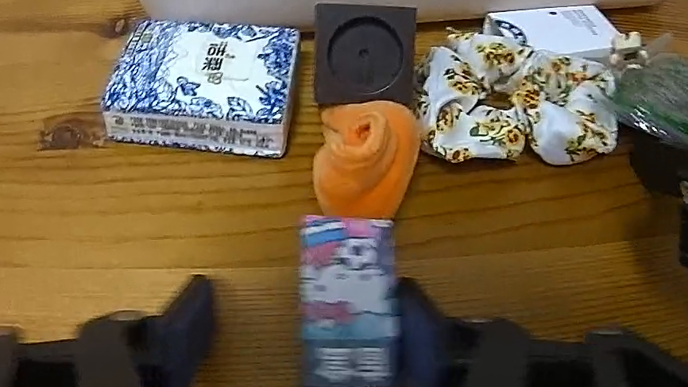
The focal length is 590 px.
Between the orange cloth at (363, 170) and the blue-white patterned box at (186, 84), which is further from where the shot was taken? The blue-white patterned box
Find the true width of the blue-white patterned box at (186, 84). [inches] Approximately 2.4 inches
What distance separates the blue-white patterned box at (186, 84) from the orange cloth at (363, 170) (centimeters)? Approximately 7.0 centimeters
